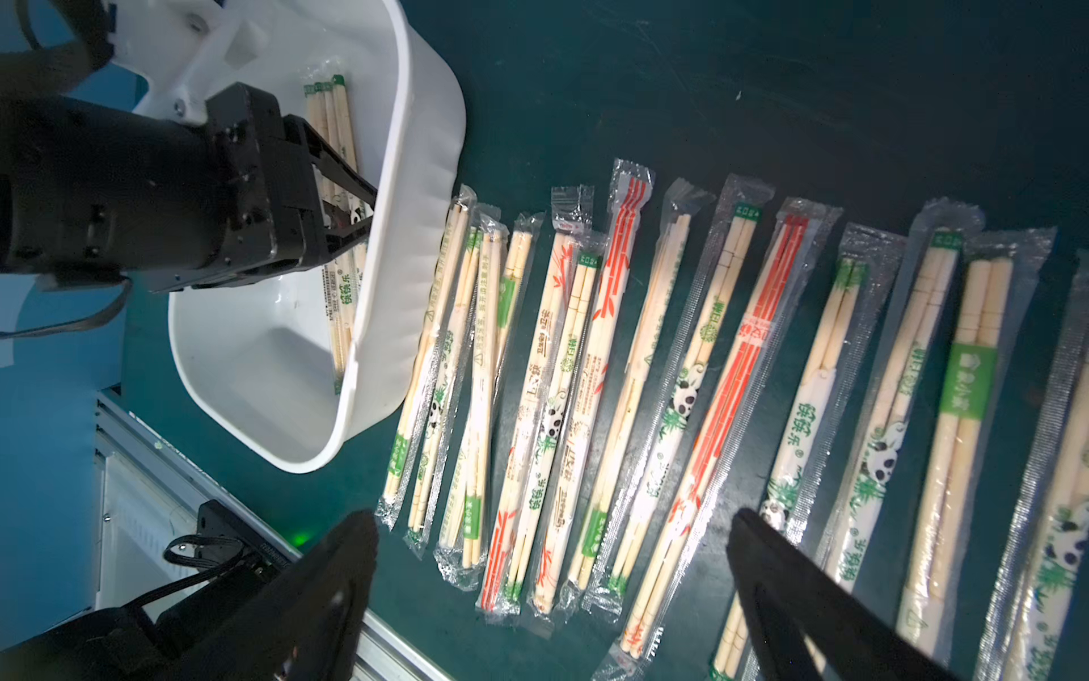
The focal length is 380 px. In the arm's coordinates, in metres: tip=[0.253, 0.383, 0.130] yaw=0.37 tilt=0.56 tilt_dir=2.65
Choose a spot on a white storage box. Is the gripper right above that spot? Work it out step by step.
White storage box: pixel (247, 334)
Where the gripper would land: (628, 418)
Offset right in the image ≈ -0.275 m
Offset up in the image ≈ 0.034 m
Image right, in the arm's axes = (cos(yaw), sin(yaw)) = (cos(0.37), sin(0.37)) = (0.932, 0.362)
Image up, in the arm's axes = (-sin(yaw), cos(yaw)) = (-0.362, 0.932)
Move = offset right × image right + offset up × image up = -0.275 × (0.932, 0.362) + 0.034 × (-0.362, 0.932) = (-0.269, -0.068) m
Goal = tip + move = (0.253, 0.383) + (-0.269, -0.068) = (-0.016, 0.315) m
Length of the move = √((-0.269)² + (-0.068)²) = 0.277 m
Lined up (within 0.02 m)? 0.277 ≥ 0.02, so no
